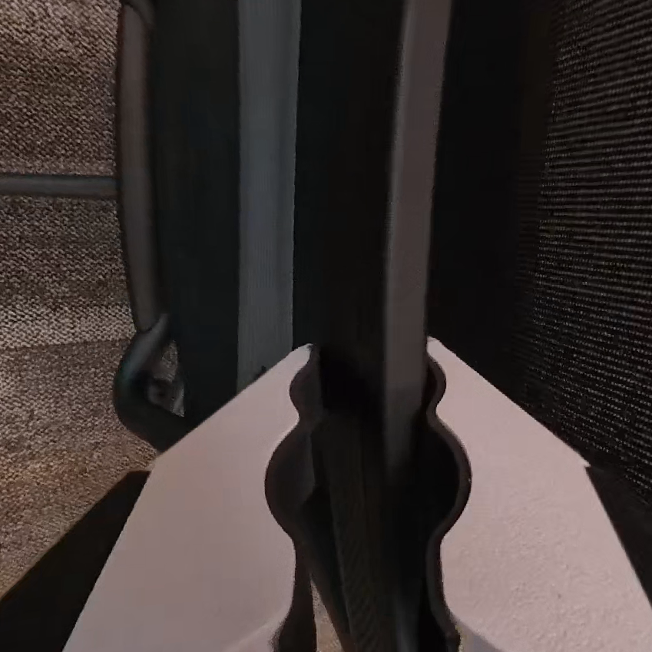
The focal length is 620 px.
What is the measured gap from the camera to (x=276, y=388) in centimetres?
11.4

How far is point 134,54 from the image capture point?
0.614 metres

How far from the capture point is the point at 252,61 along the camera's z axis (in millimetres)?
434

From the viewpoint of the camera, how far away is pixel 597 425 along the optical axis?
0.162m

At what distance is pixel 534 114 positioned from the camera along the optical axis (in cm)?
18.2

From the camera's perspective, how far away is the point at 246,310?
0.412 m

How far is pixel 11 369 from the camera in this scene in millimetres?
930

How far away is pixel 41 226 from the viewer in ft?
3.039
